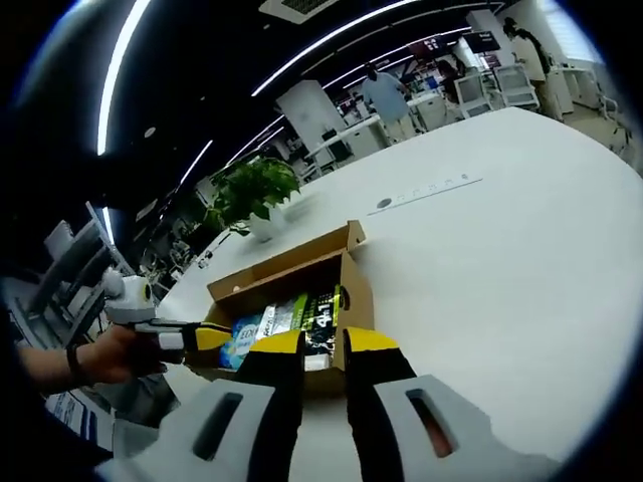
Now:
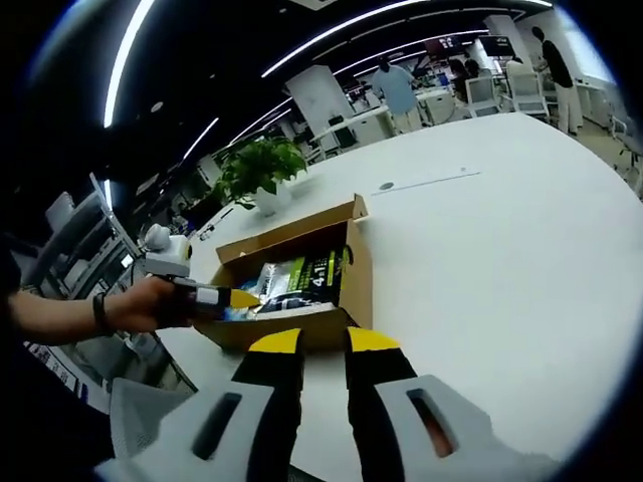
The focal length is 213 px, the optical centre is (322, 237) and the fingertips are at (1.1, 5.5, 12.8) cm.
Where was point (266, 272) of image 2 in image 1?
[269, 312]
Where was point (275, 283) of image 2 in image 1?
[278, 324]
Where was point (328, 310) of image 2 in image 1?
[320, 368]
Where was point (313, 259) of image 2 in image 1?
[317, 295]
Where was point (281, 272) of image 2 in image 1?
[284, 311]
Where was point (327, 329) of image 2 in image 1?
[326, 382]
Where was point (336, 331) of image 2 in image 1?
[334, 384]
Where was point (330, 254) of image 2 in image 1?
[334, 288]
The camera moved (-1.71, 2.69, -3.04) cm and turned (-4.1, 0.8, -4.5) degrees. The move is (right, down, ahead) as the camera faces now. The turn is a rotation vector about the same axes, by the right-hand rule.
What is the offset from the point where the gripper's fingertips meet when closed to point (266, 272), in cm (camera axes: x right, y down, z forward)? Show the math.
Same point in image 1: (269, 312)
Lens distortion: too large to triangulate
Estimated depth ≈ 35.7 cm
Right of the camera ≈ -9.7 cm
Down from the camera ≈ 6.2 cm
Offset = (right, down, depth) − fingertips = (-9.7, 6.2, 35.7) − (1.1, 5.5, 12.8) = (-10.8, 0.7, 22.9) cm
Is that point where the fingertips would close? no
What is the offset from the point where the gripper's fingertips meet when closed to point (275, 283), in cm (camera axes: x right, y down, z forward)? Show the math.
Same point in image 1: (278, 324)
Lens distortion: too large to triangulate
Estimated depth ≈ 32.6 cm
Right of the camera ≈ -7.4 cm
Down from the camera ≈ 7.4 cm
Offset = (right, down, depth) − fingertips = (-7.4, 7.4, 32.6) − (1.1, 5.5, 12.8) = (-8.5, 1.9, 19.8) cm
Is that point where the fingertips would close? no
